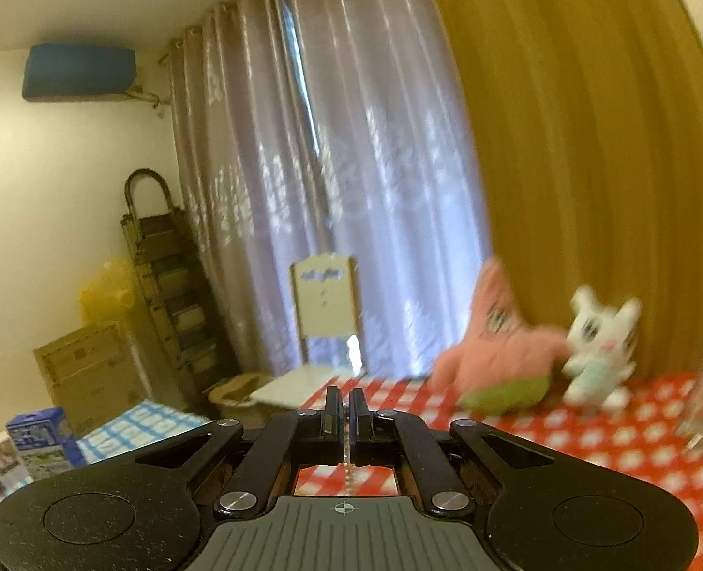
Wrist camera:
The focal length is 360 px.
Looking at this photo, what's the depth of pixel (x=334, y=72), in m?
Answer: 1.49m
Tell me if pixel (x=619, y=138) is farther away than the wall air conditioner at (x=78, y=71).
Answer: Nope
How much farther from the camera is pixel (x=482, y=89) than pixel (x=627, y=352), in m?
Answer: 0.08m
